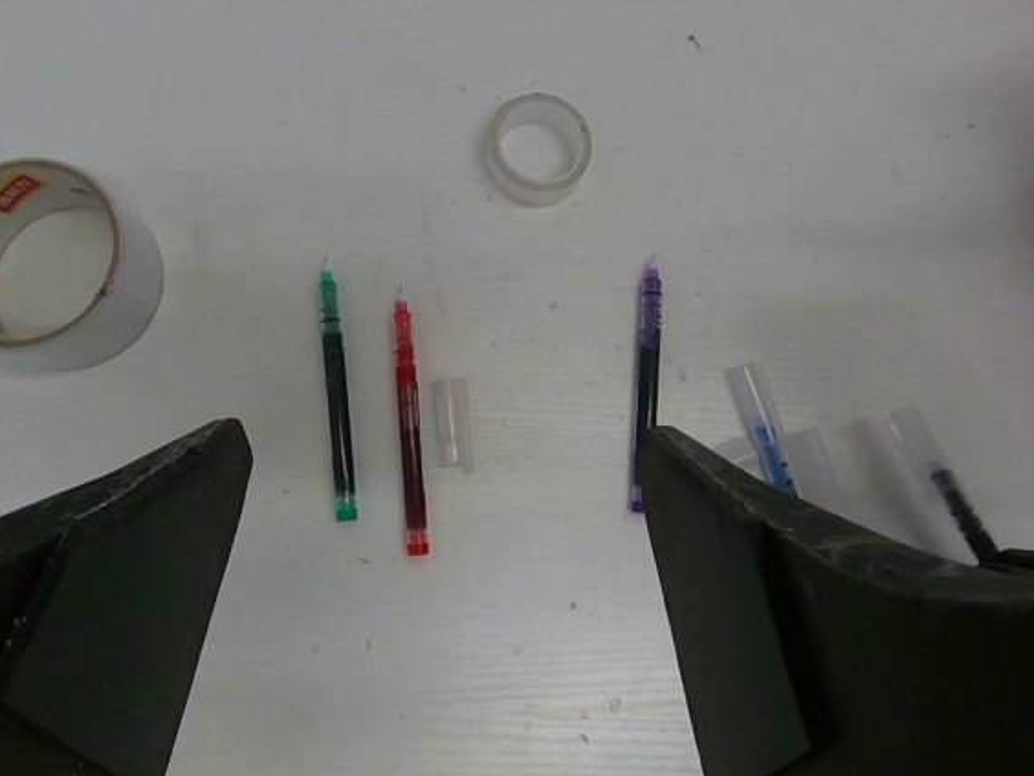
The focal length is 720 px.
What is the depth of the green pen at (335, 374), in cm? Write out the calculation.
Real size ~ 11.7 cm
Edge pixels: (327, 266), (347, 520)
Apparent size = sqrt((347 - 327)**2 + (520 - 266)**2) = 255 px
Depth = focal length * real size / apparent size = 720 * 11.7 / 255 = 33.0 cm
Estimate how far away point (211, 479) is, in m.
0.133
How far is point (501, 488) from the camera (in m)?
0.329
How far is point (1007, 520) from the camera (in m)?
0.335
